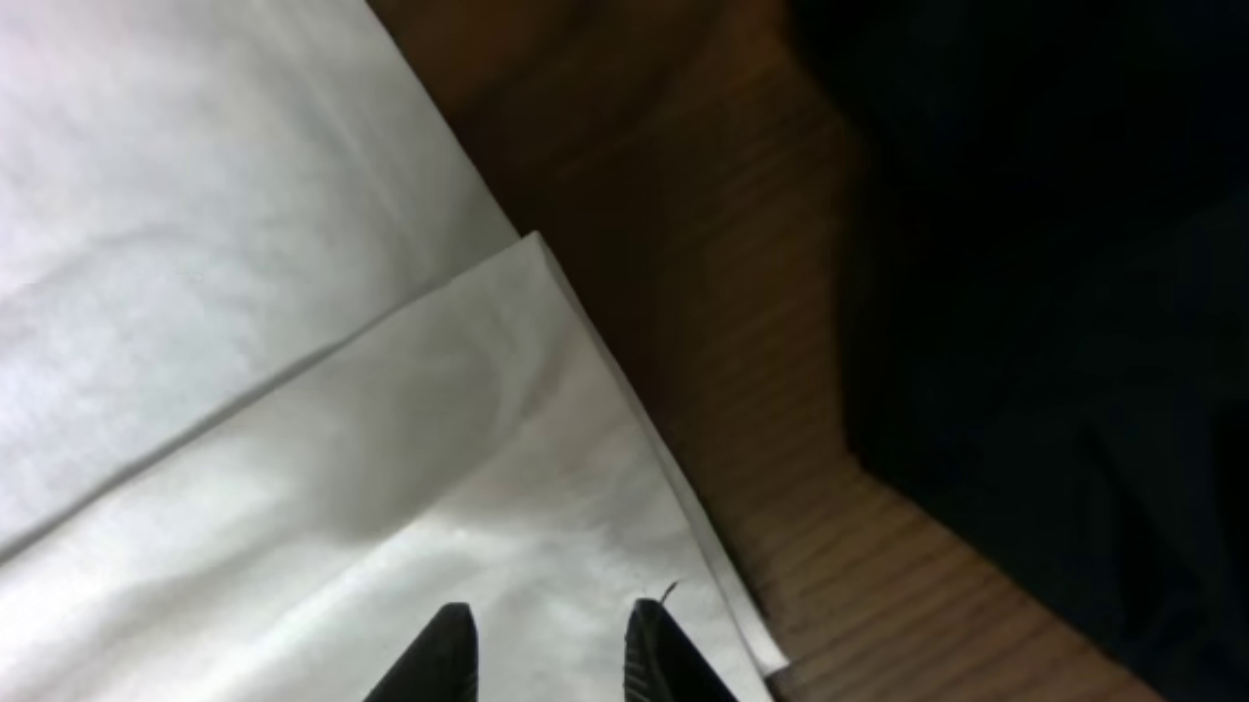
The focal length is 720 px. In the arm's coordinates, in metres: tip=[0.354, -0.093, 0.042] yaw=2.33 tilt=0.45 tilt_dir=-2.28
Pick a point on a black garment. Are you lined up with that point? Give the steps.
Black garment: pixel (1053, 308)
Going straight down, the gripper lands at: (563, 570)
Offset right in the image ~ 0.075 m
Offset up in the image ~ 0.049 m
Image right, in the arm's axes = (cos(yaw), sin(yaw)) = (cos(2.33), sin(2.33)) = (-0.688, 0.725)
Image up, in the arm's axes = (-sin(yaw), cos(yaw)) = (-0.725, -0.688)
Move = offset right * image right + offset up * image up = 0.075 * (-0.688, 0.725) + 0.049 * (-0.725, -0.688) = (-0.087, 0.021) m
Target = tip + move = (0.354, -0.093) + (-0.087, 0.021) = (0.267, -0.072) m
Length of the move = sqrt((-0.087)**2 + 0.021**2) = 0.089 m
Lined up (within 0.02 m)? 0.089 >= 0.02, so no
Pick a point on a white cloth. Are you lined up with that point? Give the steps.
White cloth: pixel (235, 432)
Going straight down, the gripper lands at: (563, 570)
Offset right in the image ~ -0.068 m
Offset up in the image ~ 0.027 m
Image right, in the arm's axes = (cos(yaw), sin(yaw)) = (cos(2.33), sin(2.33)) = (-0.688, 0.725)
Image up, in the arm's axes = (-sin(yaw), cos(yaw)) = (-0.725, -0.688)
Move = offset right * image right + offset up * image up = -0.068 * (-0.688, 0.725) + 0.027 * (-0.725, -0.688) = (0.027, -0.068) m
Target = tip + move = (0.354, -0.093) + (0.027, -0.068) = (0.381, -0.161) m
Length of the move = sqrt(0.027**2 + (-0.068)**2) = 0.073 m
Lined up (within 0.02 m)? 0.073 >= 0.02, so no
